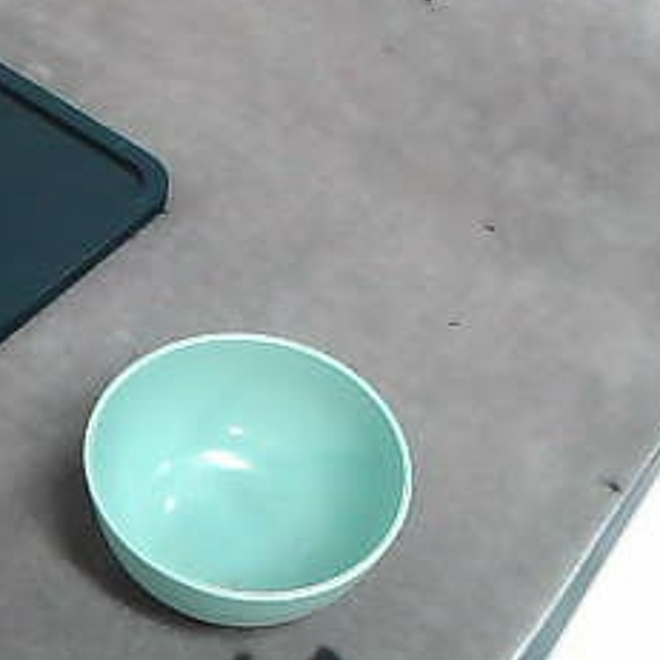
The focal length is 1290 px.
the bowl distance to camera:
52 centimetres
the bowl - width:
12 centimetres
